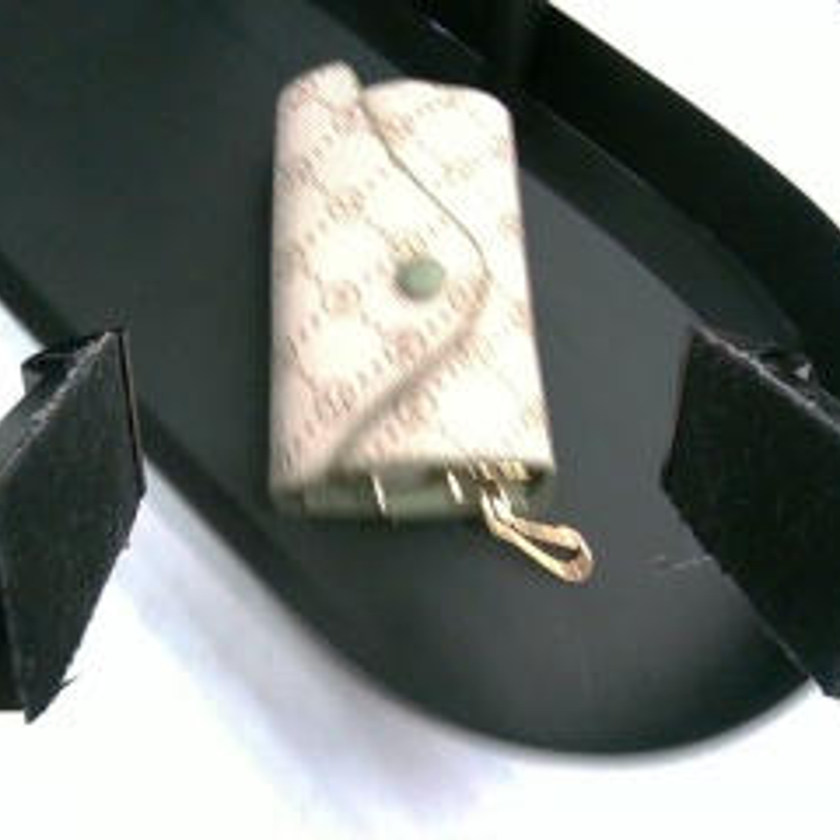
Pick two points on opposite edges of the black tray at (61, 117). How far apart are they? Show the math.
Actual size ≈ 15.3 cm
Edges: (177, 482), (610, 49)
Apparent size = √((610 - 177)² + (482 - 49)²) = 612 px
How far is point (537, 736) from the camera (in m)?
0.160
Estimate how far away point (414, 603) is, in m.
0.169
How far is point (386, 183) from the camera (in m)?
0.171
